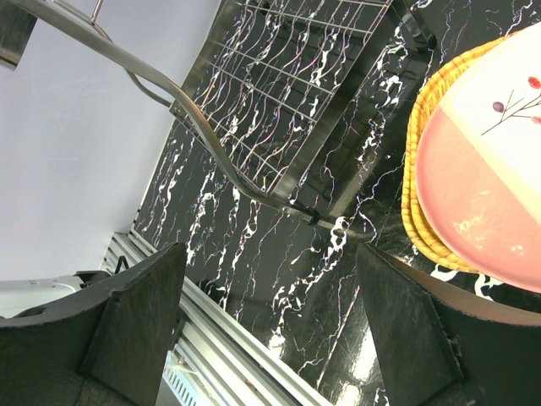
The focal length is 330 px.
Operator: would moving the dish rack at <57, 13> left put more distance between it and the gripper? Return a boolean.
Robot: True
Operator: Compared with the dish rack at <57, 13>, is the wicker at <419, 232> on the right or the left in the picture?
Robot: Right.
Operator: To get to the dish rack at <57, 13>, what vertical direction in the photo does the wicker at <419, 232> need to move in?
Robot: Up.
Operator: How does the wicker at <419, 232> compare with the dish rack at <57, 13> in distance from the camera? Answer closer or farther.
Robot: Farther.
